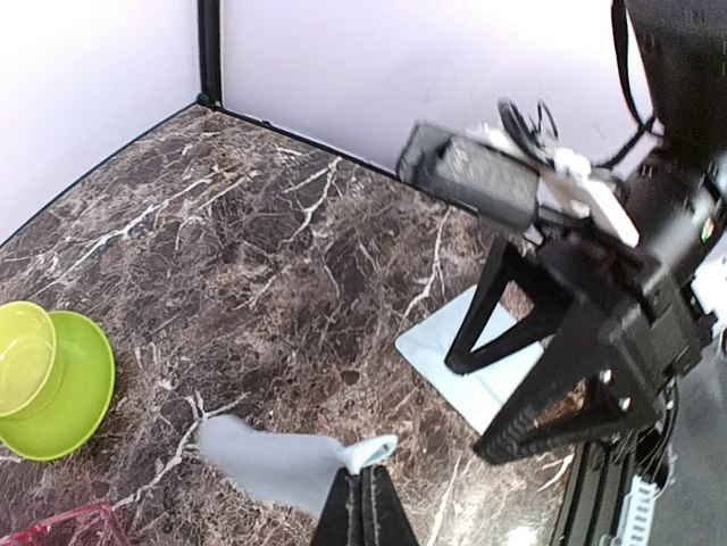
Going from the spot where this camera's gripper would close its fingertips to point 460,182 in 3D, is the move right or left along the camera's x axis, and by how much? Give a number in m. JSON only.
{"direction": "right", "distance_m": 0.034}

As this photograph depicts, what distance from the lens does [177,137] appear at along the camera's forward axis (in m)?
0.540

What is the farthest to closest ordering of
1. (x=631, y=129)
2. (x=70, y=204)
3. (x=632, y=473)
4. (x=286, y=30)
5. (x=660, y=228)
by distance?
(x=286, y=30), (x=70, y=204), (x=631, y=129), (x=632, y=473), (x=660, y=228)

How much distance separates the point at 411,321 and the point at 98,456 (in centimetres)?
32.9

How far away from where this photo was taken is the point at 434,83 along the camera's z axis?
0.492m

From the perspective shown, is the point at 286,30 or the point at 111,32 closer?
the point at 111,32

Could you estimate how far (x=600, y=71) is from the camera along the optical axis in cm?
36.7

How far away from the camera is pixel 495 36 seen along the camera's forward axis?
0.407 metres

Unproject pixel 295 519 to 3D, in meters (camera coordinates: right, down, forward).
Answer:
(-0.045, 0.192, 0.262)

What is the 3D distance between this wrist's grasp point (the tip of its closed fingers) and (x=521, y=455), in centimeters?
9.2

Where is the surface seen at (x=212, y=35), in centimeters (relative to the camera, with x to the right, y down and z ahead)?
(-24.8, -42.0, 57.0)

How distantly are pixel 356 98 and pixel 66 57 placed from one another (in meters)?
0.433

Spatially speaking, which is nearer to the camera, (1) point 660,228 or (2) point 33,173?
(1) point 660,228

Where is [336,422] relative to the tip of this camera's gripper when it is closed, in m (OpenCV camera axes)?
(-0.017, 0.074, 0.228)

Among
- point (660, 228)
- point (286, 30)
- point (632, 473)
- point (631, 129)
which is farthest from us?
point (286, 30)

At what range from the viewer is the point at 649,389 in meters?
0.116

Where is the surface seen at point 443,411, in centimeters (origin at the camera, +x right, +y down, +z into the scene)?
(8.3, 12.6, 33.9)

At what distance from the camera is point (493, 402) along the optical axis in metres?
0.348

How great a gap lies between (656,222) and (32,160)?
62.7 cm

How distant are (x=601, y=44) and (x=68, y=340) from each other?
2.194 ft

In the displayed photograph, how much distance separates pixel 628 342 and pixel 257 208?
1.399 feet

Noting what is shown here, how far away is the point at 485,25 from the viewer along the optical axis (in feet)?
1.323

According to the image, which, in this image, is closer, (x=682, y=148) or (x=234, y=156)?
(x=682, y=148)

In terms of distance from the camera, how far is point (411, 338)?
381 millimetres

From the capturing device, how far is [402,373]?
35.8 centimetres

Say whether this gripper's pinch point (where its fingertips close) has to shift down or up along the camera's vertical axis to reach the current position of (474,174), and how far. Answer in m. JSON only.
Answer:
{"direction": "up", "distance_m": 0.088}

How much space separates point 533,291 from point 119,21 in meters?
0.605
